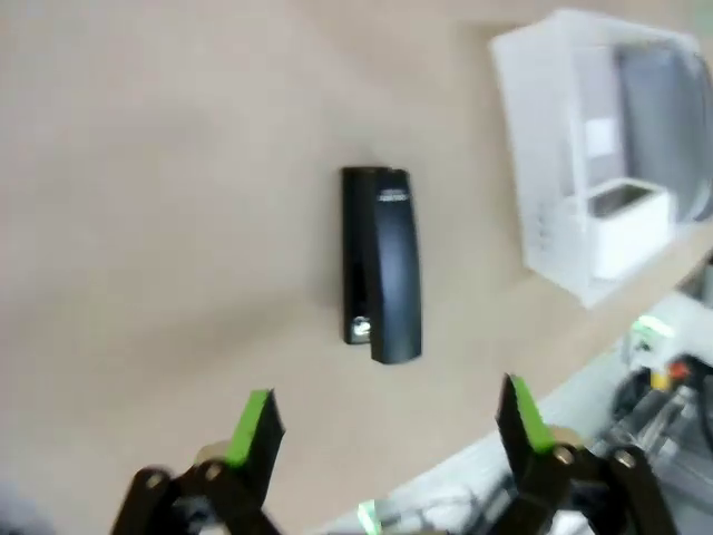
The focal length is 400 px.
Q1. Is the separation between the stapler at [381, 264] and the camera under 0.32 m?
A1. Yes.

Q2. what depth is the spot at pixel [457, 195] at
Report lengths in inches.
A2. Around 11.3 in.

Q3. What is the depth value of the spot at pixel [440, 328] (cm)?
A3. Around 31.9 cm.

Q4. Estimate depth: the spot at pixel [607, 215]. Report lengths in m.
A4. Around 0.283 m.

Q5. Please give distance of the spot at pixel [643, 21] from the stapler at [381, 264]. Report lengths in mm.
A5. Around 486 mm.

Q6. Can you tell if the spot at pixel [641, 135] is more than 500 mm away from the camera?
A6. No.

